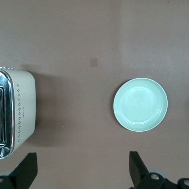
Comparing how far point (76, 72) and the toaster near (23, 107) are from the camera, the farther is point (76, 72).
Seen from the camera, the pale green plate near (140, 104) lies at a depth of 582mm.
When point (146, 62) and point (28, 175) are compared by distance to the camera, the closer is point (28, 175).
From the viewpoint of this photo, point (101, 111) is 590mm away.
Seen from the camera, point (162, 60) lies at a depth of 574mm.
